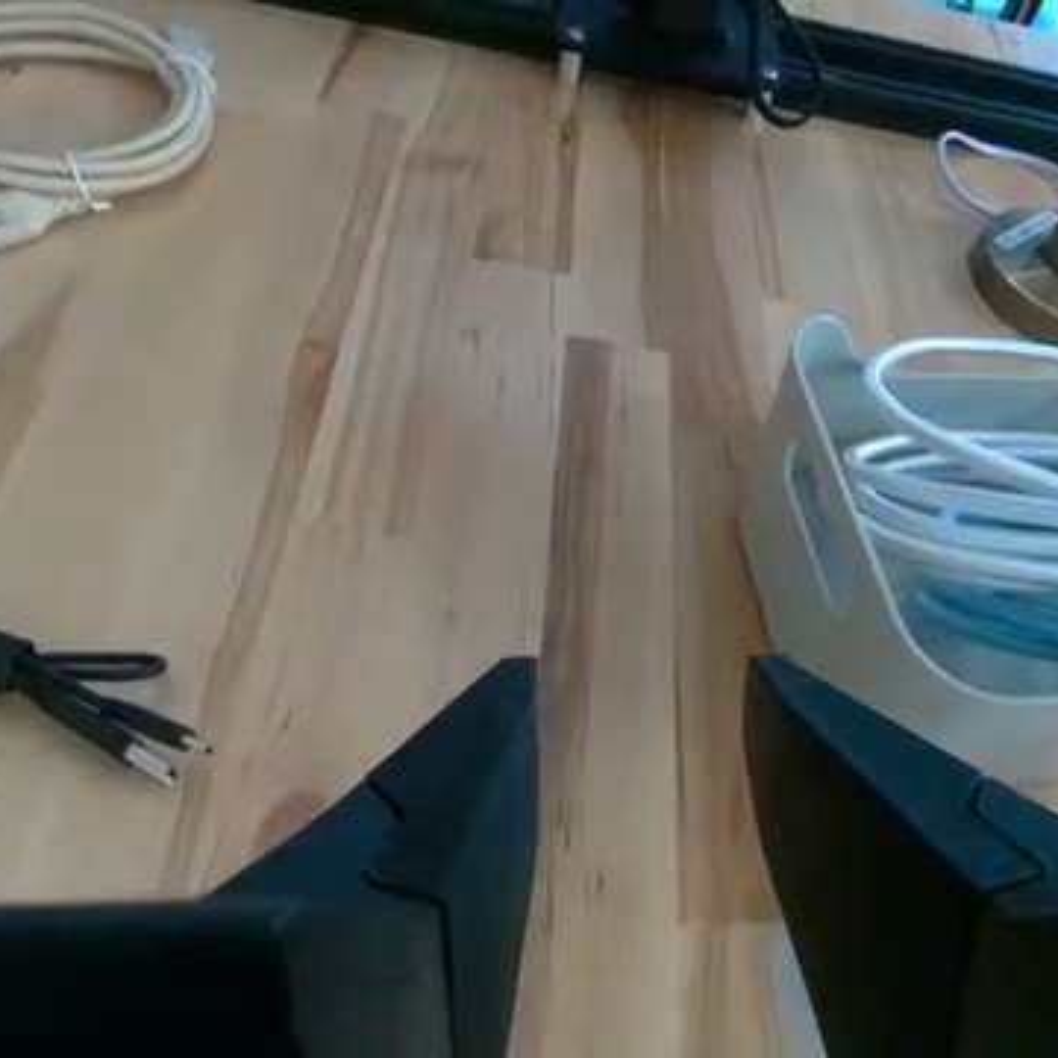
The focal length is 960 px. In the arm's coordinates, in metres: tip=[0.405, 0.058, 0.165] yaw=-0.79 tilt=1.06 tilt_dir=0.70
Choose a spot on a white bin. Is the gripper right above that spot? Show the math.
White bin: at (1006, 706)
Where the gripper would land: (511, 1036)
Gap right in the image ≈ 0.110 m
Gap up in the image ≈ 0.058 m
Image right, in the arm's axes = (cos(yaw), sin(yaw)) = (cos(-0.79), sin(-0.79)) = (0.704, -0.710)
Image up, in the arm's axes = (-sin(yaw), cos(yaw)) = (0.710, 0.704)
Move = gap right * image right + gap up * image up = 0.110 * (0.704, -0.710) + 0.058 * (0.710, 0.704) = (0.119, -0.037) m
New position = tip + move = (0.405, 0.058) + (0.119, -0.037) = (0.524, 0.021) m
Length of the move = sqrt(0.119^2 + (-0.037)^2) = 0.125 m
Lined up (within 0.02 m)? 0.125 >= 0.02, so no
